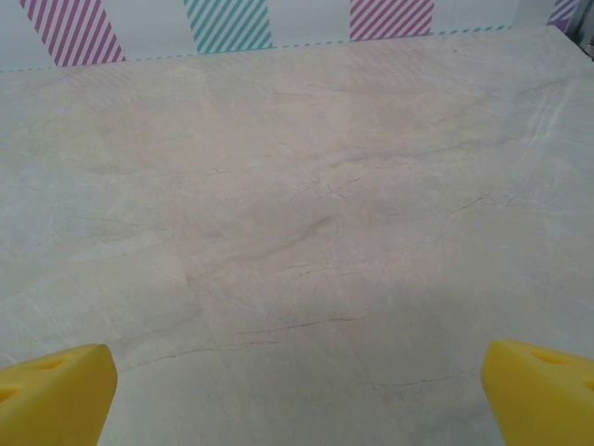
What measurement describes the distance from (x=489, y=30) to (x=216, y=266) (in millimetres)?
404

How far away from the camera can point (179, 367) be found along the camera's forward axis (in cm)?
18.0

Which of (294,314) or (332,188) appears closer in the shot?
(294,314)

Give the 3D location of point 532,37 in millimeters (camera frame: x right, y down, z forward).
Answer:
(233, -184, 365)

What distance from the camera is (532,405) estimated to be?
0.250ft

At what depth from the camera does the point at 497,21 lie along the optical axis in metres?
0.402

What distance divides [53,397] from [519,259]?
217 mm

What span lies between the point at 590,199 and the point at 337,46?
0.271 meters

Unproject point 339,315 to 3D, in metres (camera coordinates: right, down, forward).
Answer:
(0.022, 0.048, 0.191)

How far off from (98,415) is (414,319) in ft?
0.478

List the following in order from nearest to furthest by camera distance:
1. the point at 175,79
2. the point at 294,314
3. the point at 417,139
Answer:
the point at 294,314 < the point at 417,139 < the point at 175,79

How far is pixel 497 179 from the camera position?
245mm

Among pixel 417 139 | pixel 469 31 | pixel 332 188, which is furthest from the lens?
pixel 469 31

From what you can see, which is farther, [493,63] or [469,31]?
[469,31]

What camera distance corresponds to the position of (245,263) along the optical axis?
0.712 ft

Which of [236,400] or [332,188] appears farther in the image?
[332,188]

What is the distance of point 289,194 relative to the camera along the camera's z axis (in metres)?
0.251

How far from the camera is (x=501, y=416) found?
0.088m

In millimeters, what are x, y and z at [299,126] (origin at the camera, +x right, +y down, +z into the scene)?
(2, -78, 300)

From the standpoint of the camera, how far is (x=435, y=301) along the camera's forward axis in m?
0.192

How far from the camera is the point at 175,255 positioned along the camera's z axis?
225 mm

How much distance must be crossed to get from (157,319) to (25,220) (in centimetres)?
14.1

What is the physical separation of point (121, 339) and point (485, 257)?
203 millimetres
